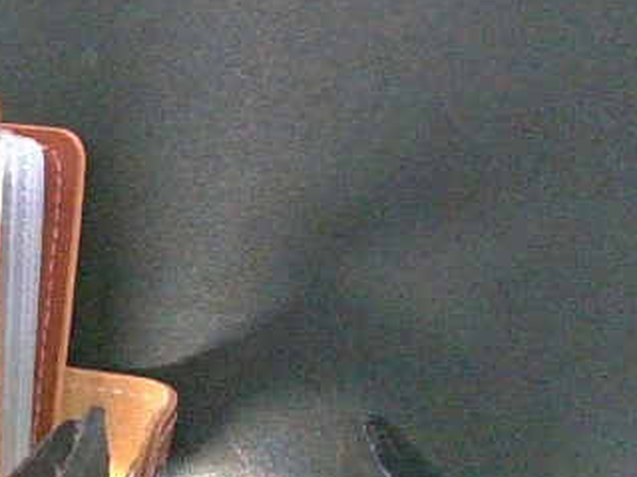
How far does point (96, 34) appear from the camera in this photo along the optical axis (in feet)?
0.42

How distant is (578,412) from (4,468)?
8.6cm

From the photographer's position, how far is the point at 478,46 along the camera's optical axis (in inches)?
4.82

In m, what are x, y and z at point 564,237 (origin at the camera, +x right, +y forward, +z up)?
(0.036, 0.124, 0.000)

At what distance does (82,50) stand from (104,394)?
0.06 metres

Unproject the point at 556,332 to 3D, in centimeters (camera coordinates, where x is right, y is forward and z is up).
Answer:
(3.5, 12.5, -1.4)

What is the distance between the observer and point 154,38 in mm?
126

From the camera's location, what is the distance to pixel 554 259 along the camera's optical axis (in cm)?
12.4

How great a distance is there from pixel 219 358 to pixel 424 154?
4.7 centimetres

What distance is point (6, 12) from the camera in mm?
128

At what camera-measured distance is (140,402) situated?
4.86 inches

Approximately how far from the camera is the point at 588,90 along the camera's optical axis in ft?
0.40

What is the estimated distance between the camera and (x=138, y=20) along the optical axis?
126 millimetres

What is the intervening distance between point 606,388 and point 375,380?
34 mm

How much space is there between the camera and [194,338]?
0.13 meters

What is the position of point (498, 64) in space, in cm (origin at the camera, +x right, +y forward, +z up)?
(2.7, 12.2, 2.7)

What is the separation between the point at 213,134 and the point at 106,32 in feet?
0.08

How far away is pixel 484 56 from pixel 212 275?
55mm
